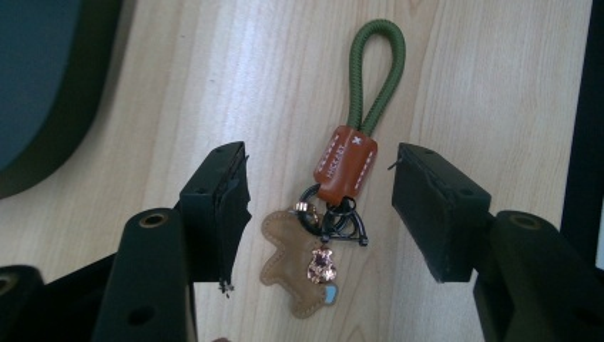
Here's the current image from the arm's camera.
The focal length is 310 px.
Hey, which is nearer the camera, the surface at (x=197, y=234) or the tan leather bear-shaped charm? Tell me briefly. Don't guess: give "none" if it isn't shown. the surface at (x=197, y=234)
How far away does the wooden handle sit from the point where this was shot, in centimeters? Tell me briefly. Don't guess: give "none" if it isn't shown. none
In this photo, does the surface at (x=299, y=100) lie less than 30 cm from the point the shot was taken from? Yes
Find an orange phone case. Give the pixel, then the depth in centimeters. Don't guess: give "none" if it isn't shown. none
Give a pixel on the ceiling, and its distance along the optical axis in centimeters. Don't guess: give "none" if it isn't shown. none
